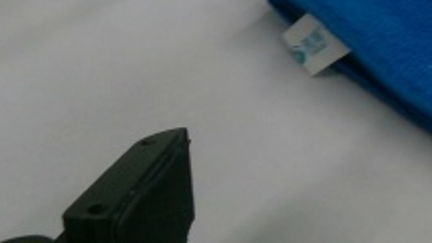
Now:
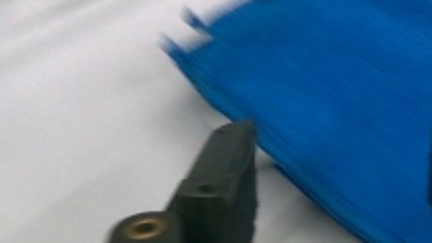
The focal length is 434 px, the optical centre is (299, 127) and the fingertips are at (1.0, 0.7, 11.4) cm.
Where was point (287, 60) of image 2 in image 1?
out of view
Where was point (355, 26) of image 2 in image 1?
out of view
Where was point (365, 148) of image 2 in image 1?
[429, 52]
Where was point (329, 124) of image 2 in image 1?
[394, 30]
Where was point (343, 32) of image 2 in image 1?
out of view
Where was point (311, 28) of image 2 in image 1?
out of view
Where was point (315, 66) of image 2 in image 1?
out of view
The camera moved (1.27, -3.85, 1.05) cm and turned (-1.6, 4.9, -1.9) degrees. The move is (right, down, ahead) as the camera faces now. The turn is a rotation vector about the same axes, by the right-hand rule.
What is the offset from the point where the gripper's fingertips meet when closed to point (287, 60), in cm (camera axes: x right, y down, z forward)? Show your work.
Match in image 1: out of view, so can't triangulate
Depth by eye ≈ 17.0 cm
Right of the camera = (x − centre x) × depth / focal length = (287 − 299) × 17.0 / 434 = -0.5 cm
Down from the camera = (y − centre y) × depth / focal length = (60 − 127) × 17.0 / 434 = -2.6 cm
Offset = (right, down, depth) − fingertips = (-0.5, -2.6, 17.0) − (1.0, 0.7, 11.4) = (-1.5, -3.3, 5.6) cm
If I closed now, would that point be between the fingertips? no
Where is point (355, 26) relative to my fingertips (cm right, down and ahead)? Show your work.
Match in image 1: out of view, so can't triangulate
Depth by eye ≈ 18.1 cm
Right of the camera = (x − centre x) × depth / focal length = (355 − 299) × 18.1 / 434 = 2.3 cm
Down from the camera = (y − centre y) × depth / focal length = (26 − 127) × 18.1 / 434 = -4.2 cm
Offset = (right, down, depth) − fingertips = (2.3, -4.2, 18.1) − (1.0, 0.7, 11.4) = (1.3, -4.9, 6.7) cm
If I closed now, would that point be between the fingertips? no
